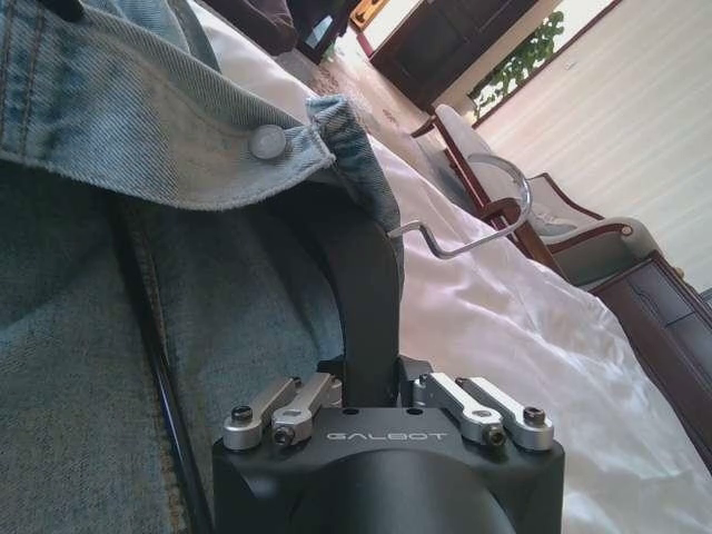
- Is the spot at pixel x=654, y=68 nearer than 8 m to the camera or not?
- yes
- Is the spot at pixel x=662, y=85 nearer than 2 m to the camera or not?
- no
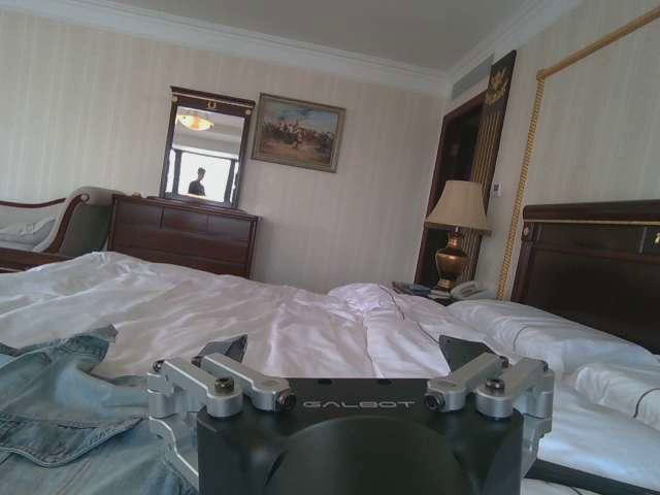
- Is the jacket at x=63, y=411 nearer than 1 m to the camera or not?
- yes
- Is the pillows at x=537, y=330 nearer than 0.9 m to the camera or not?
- no
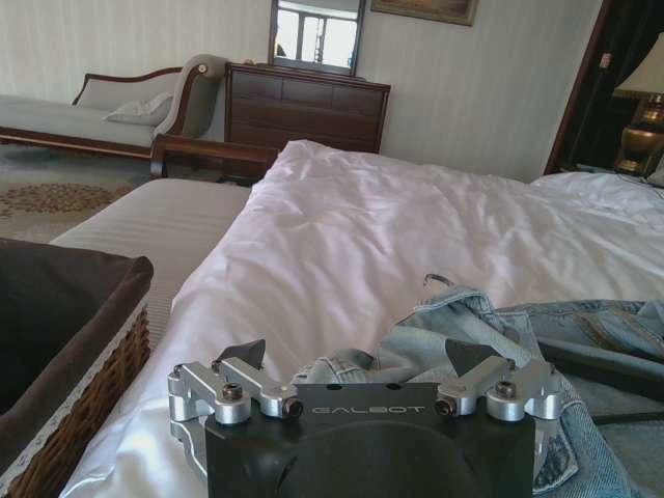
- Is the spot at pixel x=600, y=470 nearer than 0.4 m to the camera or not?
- yes
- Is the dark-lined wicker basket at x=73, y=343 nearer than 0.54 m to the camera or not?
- yes
